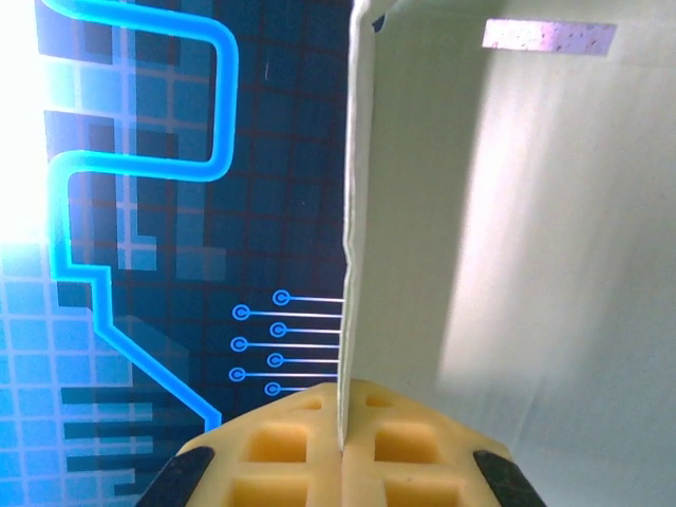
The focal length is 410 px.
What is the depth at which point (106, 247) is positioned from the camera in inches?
14.61

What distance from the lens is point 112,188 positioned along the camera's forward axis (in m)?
0.356

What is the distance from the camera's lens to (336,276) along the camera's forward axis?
421 mm

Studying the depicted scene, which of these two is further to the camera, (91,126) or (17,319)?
(17,319)

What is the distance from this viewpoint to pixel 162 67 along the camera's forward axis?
0.333 m

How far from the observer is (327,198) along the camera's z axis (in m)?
0.394

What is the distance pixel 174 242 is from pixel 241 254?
61mm

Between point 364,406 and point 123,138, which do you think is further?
point 123,138

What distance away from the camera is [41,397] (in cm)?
40.5

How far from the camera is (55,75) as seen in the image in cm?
32.2

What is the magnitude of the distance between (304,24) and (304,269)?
0.220m

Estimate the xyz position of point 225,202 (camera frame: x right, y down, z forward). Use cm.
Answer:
(-10.3, -4.7, 37.8)

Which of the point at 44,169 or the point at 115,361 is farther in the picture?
the point at 115,361

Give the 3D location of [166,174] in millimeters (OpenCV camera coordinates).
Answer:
(-151, -69, 361)

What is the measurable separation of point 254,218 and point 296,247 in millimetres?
50

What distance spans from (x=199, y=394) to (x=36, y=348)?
0.160m

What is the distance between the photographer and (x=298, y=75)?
1.162ft
